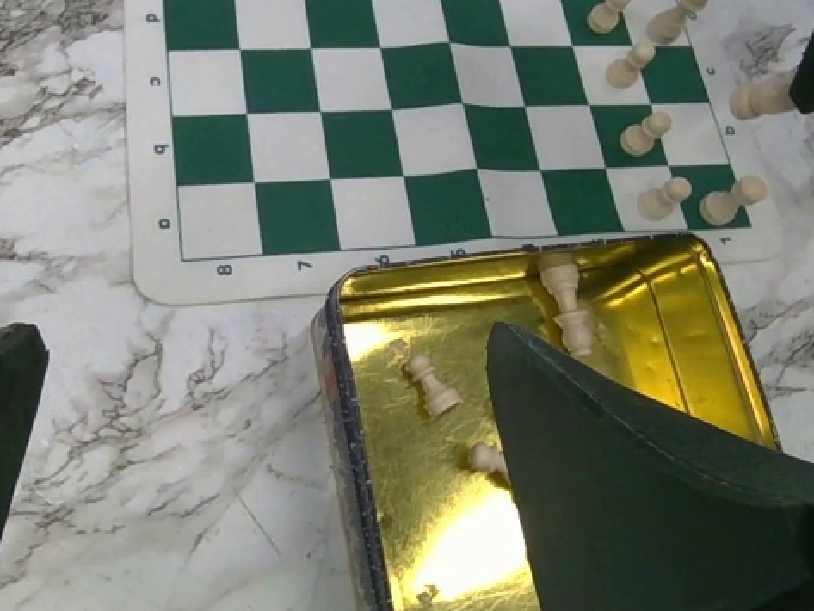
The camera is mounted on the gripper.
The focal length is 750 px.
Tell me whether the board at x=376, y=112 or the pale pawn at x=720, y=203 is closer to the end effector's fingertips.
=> Nearer: the board
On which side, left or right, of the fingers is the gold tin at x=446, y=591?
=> It's right for the gold tin.
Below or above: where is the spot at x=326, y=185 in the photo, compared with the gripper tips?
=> The spot at x=326, y=185 appears above the gripper tips in the photo.
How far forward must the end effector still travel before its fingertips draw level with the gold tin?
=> 0.6cm ahead.
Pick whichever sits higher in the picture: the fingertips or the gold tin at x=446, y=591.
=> The fingertips are higher in the picture.
